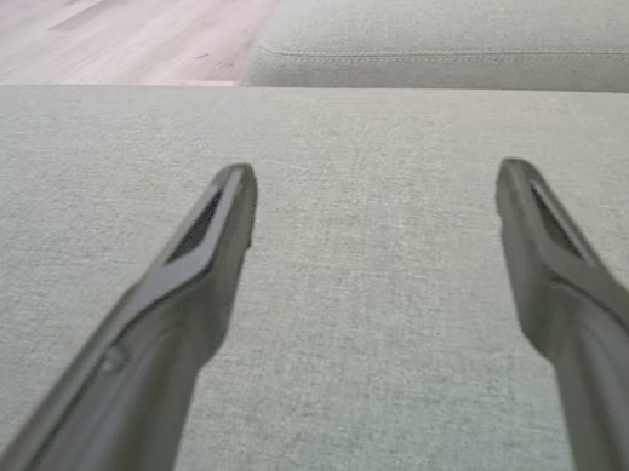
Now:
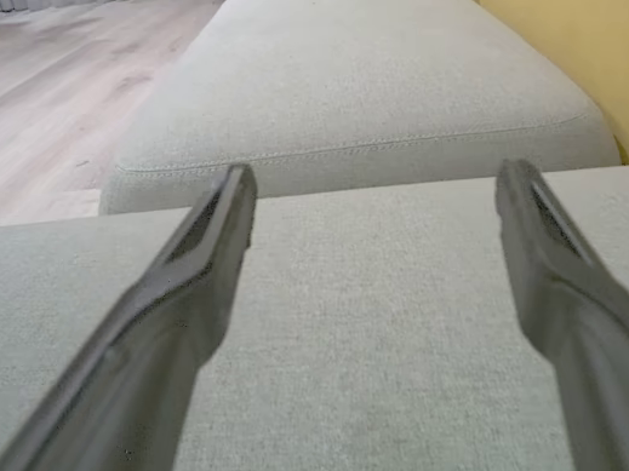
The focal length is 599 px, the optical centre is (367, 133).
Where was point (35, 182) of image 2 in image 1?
[159, 68]
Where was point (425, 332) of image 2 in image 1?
[615, 219]
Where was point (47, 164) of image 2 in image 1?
[170, 53]
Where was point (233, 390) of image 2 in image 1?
[422, 242]
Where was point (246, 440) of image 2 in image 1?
[442, 285]
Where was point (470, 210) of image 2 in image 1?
out of view
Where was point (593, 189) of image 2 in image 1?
out of view
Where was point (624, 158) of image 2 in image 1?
out of view
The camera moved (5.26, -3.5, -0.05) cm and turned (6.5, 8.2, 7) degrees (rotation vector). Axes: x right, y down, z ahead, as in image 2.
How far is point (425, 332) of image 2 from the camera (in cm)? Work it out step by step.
In image 1: (615, 219)
Lens distortion: small
Corrected for the turn = (615, 219) rotated by (-6.5, -8.2, -7) degrees = (536, 259)
Disparity in x = 536 - 425 = 111 px
Pixels from centre = 536 - 367 = 169 px
Depth = (focal length * move right - pixels from centre * move ahead) / disparity = (599 * 5.26 - 169 * (-0.05)) / 111 = (3150.74 - (-8.45)) / 111 = 3159.19 / 111 = 28.5 cm
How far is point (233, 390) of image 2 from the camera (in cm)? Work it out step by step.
In image 1: (422, 242)
Lens distortion: small
Corrected for the turn = (422, 242) rotated by (-6.5, -8.2, -7) degrees = (354, 311)
Disparity in x = 354 - 233 = 121 px
Pixels from centre = 354 - 367 = -13 px
Depth = (focal length * move right - pixels from centre * move ahead) / disparity = (599 * 5.26 - (-13) * (-0.05)) / 121 = (3150.74 - 0.65) / 121 = 3150.09 / 121 = 26.0 cm
